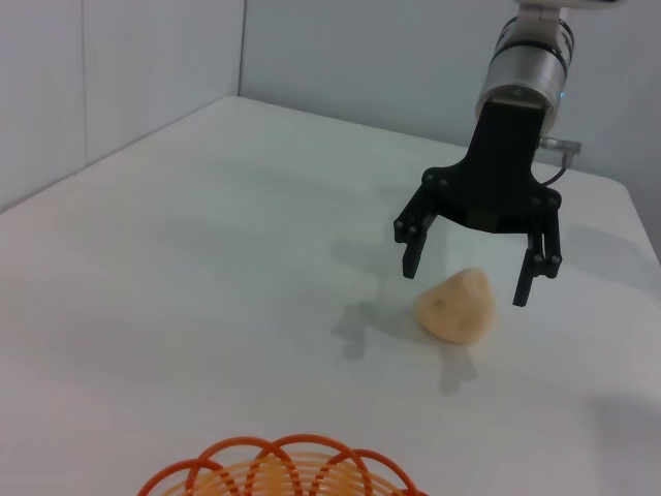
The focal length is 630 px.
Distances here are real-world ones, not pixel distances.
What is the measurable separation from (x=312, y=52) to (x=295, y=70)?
0.111 ft

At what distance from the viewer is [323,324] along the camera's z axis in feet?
1.413

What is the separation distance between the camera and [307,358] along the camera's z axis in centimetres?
39.6

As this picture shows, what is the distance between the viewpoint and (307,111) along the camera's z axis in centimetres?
86.3

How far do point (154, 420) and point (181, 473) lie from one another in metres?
0.040

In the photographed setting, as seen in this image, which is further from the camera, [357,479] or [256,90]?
[256,90]

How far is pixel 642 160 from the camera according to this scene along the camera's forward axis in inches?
31.14

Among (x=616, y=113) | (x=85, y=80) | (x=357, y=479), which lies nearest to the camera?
(x=357, y=479)

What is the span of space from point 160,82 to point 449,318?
422 mm

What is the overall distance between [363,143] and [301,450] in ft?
1.710

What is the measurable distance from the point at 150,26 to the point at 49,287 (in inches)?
12.31

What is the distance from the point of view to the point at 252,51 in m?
0.846

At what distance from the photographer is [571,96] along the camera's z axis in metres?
0.778

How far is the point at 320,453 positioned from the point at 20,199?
1.123 ft

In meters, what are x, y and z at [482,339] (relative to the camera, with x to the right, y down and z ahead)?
(0.113, 0.063, 0.447)

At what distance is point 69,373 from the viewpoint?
13.92 inches

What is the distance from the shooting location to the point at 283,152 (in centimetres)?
71.3

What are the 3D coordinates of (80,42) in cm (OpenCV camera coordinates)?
(-20.1, -17.2, 52.6)

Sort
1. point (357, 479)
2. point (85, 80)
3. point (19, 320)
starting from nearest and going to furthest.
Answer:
point (357, 479), point (19, 320), point (85, 80)

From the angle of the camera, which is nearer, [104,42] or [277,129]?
[104,42]

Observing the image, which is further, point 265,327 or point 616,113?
point 616,113

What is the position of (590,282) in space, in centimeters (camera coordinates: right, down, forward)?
(23.0, 2.8, 54.8)

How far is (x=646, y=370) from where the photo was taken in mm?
445
